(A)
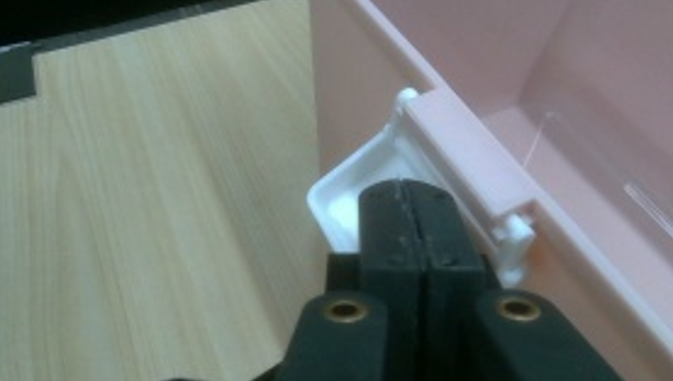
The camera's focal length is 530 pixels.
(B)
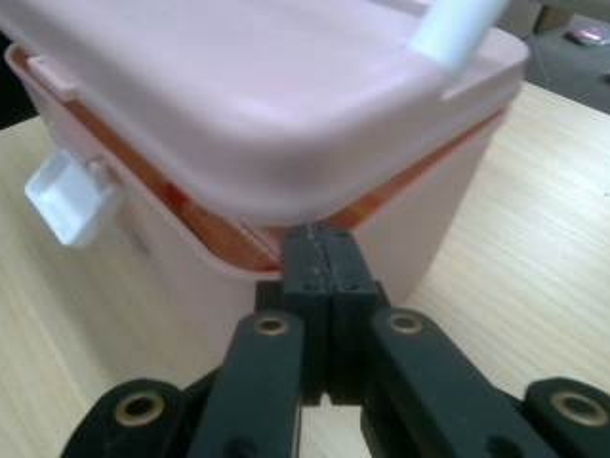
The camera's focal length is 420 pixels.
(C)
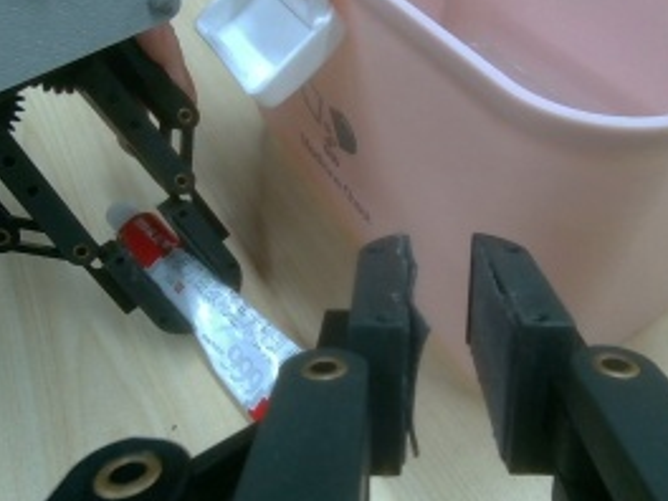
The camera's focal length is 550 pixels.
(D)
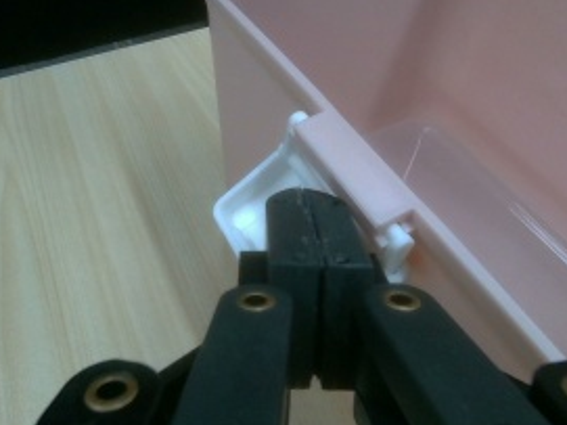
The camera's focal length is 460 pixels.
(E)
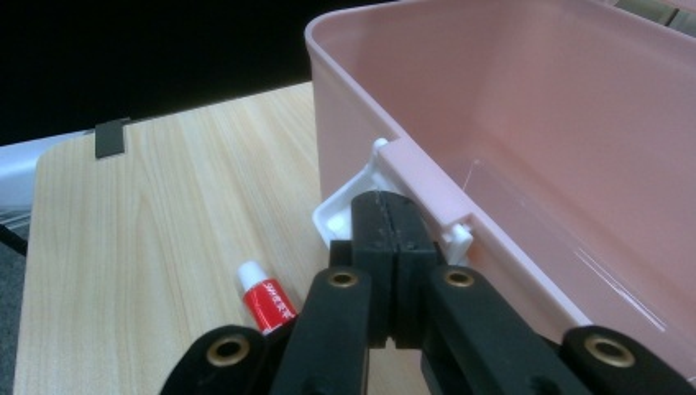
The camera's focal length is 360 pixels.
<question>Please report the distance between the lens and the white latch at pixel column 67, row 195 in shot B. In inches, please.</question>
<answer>roughly 6.5 inches</answer>
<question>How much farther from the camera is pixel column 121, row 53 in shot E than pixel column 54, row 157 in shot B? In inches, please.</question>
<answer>10.8 inches</answer>
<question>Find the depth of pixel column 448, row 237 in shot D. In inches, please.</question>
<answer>roughly 3.1 inches</answer>
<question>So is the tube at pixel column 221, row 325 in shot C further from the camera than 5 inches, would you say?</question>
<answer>yes</answer>
